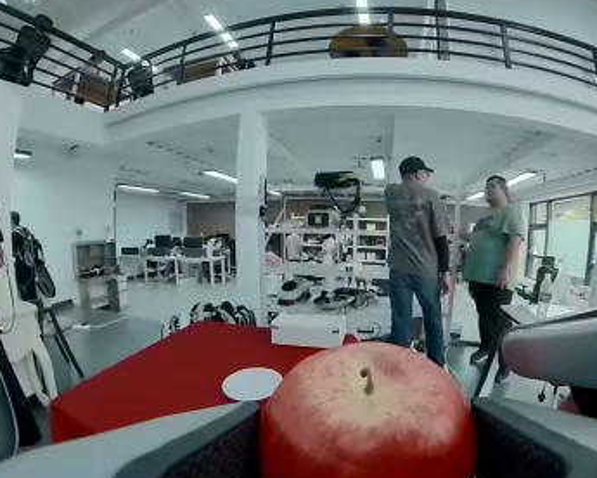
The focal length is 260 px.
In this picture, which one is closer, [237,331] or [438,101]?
[237,331]

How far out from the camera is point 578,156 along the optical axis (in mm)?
2645

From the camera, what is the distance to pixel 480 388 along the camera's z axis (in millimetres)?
1290

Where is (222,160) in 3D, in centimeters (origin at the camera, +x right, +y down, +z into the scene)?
(-158.0, -161.1, 545.8)

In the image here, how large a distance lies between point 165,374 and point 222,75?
3.016 meters

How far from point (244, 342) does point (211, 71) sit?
357.3 centimetres

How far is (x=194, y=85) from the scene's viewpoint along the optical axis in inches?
112.74

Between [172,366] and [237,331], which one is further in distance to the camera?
[237,331]

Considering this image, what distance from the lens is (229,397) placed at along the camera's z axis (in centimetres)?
57.7

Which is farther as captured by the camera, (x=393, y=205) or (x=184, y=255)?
(x=184, y=255)

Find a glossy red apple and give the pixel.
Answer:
(367,447)

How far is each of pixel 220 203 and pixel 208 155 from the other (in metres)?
1.855

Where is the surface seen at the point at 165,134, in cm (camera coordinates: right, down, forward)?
(-177.6, -137.7, 337.3)

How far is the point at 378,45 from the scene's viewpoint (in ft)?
8.180

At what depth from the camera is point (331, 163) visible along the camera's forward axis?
541.1 cm

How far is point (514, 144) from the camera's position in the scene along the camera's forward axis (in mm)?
2958

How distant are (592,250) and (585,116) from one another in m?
3.472

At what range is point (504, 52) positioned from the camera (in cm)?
202.4
